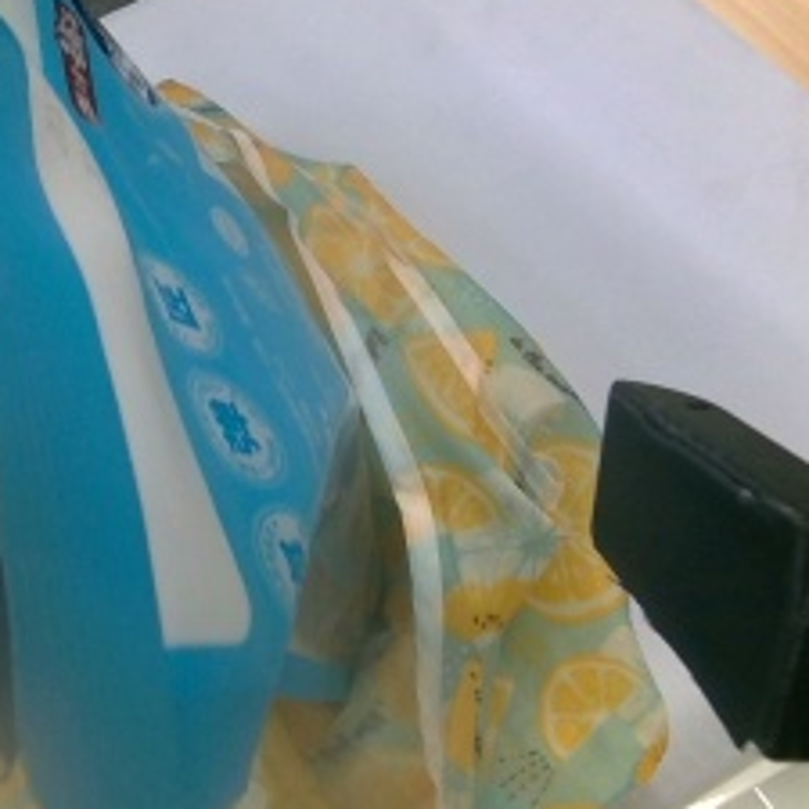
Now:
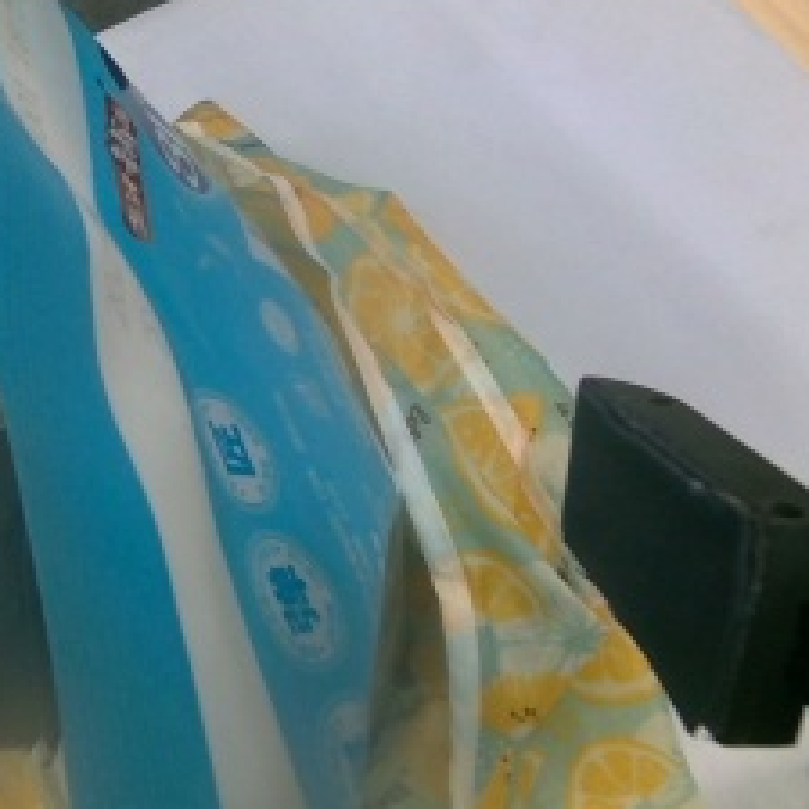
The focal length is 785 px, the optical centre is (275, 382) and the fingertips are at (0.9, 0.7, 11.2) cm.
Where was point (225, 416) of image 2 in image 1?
[171, 279]
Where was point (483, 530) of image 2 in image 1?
[442, 443]
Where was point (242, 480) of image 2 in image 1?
[186, 329]
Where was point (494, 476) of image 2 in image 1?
[453, 400]
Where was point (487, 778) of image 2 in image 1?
[454, 687]
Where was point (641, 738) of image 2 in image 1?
[607, 652]
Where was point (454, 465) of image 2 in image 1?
[414, 387]
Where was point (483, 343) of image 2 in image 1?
[439, 285]
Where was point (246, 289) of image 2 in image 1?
[196, 193]
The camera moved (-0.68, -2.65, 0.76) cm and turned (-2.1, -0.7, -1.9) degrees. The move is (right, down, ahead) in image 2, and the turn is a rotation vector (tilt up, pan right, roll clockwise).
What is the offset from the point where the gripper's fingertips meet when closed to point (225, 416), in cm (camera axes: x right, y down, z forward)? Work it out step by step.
In image 1: (171, 279)
Lens distortion: small
Corrected for the turn = (171, 279) rotated by (2.1, 0.7, 1.9) degrees = (184, 247)
Parallax in y = 247 - 416 = -169 px
Pixels from centre = 247 - 382 = -135 px
Depth = (focal length * move down - pixels from centre * move ahead) / parallax = (785 * (-2.65) - (-135) * 0.76) / (-169) = (-2080.25 - (-102.6)) / (-169) = -1977.65 / (-169) = 11.7 cm
Right of the camera = (x - centre x) * depth / focal length = (225 - 275) * 11.7 / 785 = -0.7 cm
Down from the camera = (y - centre y) * depth / focal length = (416 - 382) * 11.7 / 785 = 0.5 cm
Offset = (right, down, depth) - fingertips = (-0.7, 0.5, 11.7) - (0.9, 0.7, 11.2) = (-1.6, -0.2, 0.5) cm
Between the fingers? yes
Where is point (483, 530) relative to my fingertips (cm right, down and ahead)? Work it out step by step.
In image 1: (442, 443)
Lens distortion: small
Corrected for the turn = (442, 443) rotated by (2.1, 0.7, 1.9) degrees = (450, 420)
Parallax in y = 420 - 530 = -110 px
Pixels from centre = 420 - 382 = 38 px
Depth = (focal length * move down - pixels from centre * move ahead) / parallax = (785 * (-2.65) - 38 * 0.76) / (-110) = (-2080.25 - 28.88) / (-110) = -2109.13 / (-110) = 19.2 cm
Right of the camera = (x - centre x) * depth / focal length = (483 - 275) * 19.2 / 785 = 5.1 cm
Down from the camera = (y - centre y) * depth / focal length = (530 - 382) * 19.2 / 785 = 3.6 cm
Offset = (right, down, depth) - fingertips = (5.1, 3.6, 19.2) - (0.9, 0.7, 11.2) = (4.2, 2.9, 8.0) cm
Between the fingers? no
